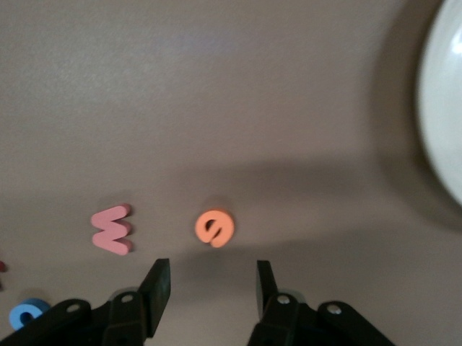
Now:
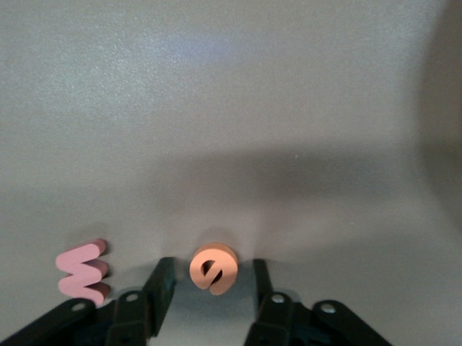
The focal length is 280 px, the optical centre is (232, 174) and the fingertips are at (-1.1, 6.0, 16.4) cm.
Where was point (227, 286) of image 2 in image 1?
[225, 240]
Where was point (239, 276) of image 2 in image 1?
[234, 234]
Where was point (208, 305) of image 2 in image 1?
[209, 260]
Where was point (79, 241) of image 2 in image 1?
[109, 205]
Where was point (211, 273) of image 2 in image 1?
[212, 229]
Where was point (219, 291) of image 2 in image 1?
[218, 244]
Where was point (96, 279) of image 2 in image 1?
[122, 234]
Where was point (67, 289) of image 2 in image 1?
[99, 242]
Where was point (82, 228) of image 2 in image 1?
[112, 193]
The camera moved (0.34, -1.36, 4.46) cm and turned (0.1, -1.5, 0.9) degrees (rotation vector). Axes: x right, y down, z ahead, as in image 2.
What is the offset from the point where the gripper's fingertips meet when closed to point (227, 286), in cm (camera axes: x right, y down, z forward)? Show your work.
Match in image 1: (225, 240)
Lens distortion: small
With the camera's turn undone = (225, 240) rotated by (-0.1, 1.5, -0.9) degrees = (233, 241)
Disparity in y = 241 - 286 = -45 px
Pixels from centre = 241 - 174 = 67 px
Depth = (focal length * move down - pixels from centre * move ahead) / disparity = (280 * (-1.36) - 67 * 4.46) / (-45) = (-380.8 - 298.82) / (-45) = -679.62 / (-45) = 15.1 cm
Right of the camera = (x - centre x) * depth / focal length = (227 - 232) * 15.1 / 280 = -0.3 cm
Down from the camera = (y - centre y) * depth / focal length = (286 - 174) * 15.1 / 280 = 6.0 cm
From the fingertips = (right, down, depth) - fingertips = (-0.3, 6.0, 15.1) - (-1.1, 6.0, 16.4) = (0.8, 0.0, -1.3) cm
Would closing now pinch that exact spot? yes
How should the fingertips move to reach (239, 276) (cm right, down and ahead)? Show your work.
Match in image 1: (234, 234)
Lens distortion: small
With the camera's turn undone = (234, 234) rotated by (-0.1, 1.5, -0.9) degrees = (242, 234)
Disparity in y = 234 - 276 = -42 px
Pixels from centre = 234 - 174 = 60 px
Depth = (focal length * move down - pixels from centre * move ahead) / disparity = (280 * (-1.36) - 60 * 4.46) / (-42) = (-380.8 - 267.6) / (-42) = -648.4 / (-42) = 15.4 cm
Right of the camera = (x - centre x) * depth / focal length = (239 - 232) * 15.4 / 280 = 0.4 cm
Down from the camera = (y - centre y) * depth / focal length = (276 - 174) * 15.4 / 280 = 5.6 cm
From the fingertips = (right, down, depth) - fingertips = (0.4, 5.6, 15.4) - (-1.1, 6.0, 16.4) = (1.5, -0.4, -1.0) cm
Would closing now pinch that exact spot? yes
